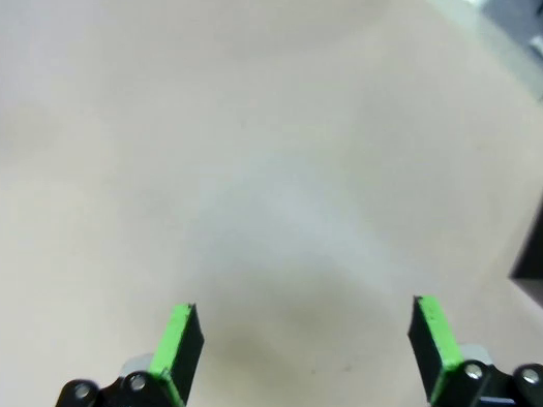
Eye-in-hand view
- Distance from camera to the surface at column 242, row 120: does it exceed 0.6 metres? True or false?
- false
- Distance from the surface at column 408, row 350 to the surface at column 242, row 120? Measure in m. Round it. Use a full sentence.
- A string stretched from the surface at column 242, row 120 to the surface at column 408, row 350 would measure 0.22 metres.
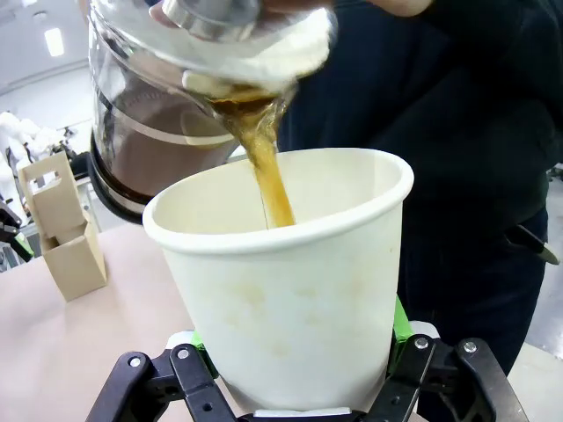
- Distance from camera to the surface at column 69, row 359: does it exceed 0.5 metres? True or false?
- false
- Distance from the surface at column 61, row 103 to the surface at column 69, row 359? Measure in m. Round it. Use a full sentence.
- A string stretched from the surface at column 69, row 359 to the surface at column 61, row 103 would measure 6.52 metres.
